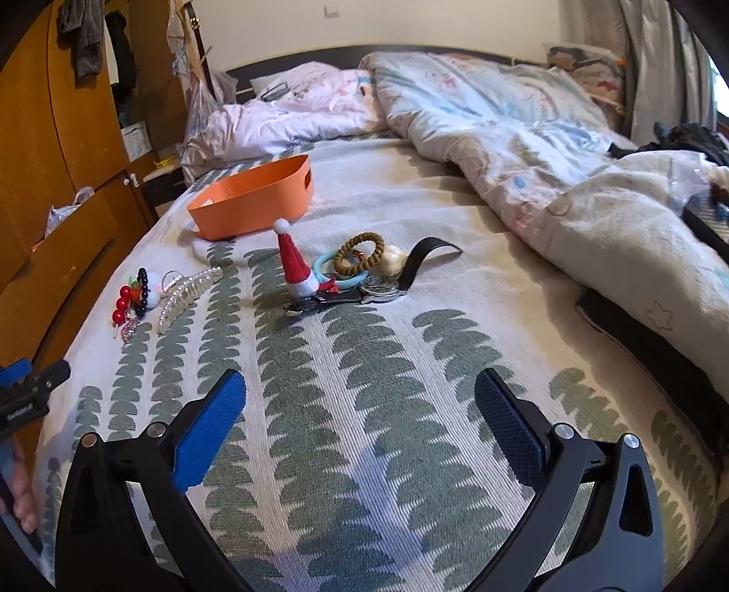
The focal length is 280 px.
[request] What depth would a depth sensor at the camera report for the leaf-patterned bedspread at column 364, row 387 (m)? Number only.
[reply] 0.176
[request] Estimate the distance between the camera and the little red Santa-hat clip at column 296, row 264. I need it in m. Number only.
[reply] 0.240
[request] does the rumpled duvet at column 523, row 150 sit closer to the lens than the wristwatch at column 382, row 286 does
[reply] no
[request] I want to know how far the surface at column 266, row 226 is from the camera. I need it in m. Number only.
[reply] 0.384
[request] does the orange bin at column 255, row 200 sit closer to the lens than the surface at column 168, row 107 does
[reply] yes
[request] The surface at column 244, row 99 or the surface at column 511, row 170: which one is nearer the camera?
[reply] surface at column 511, row 170
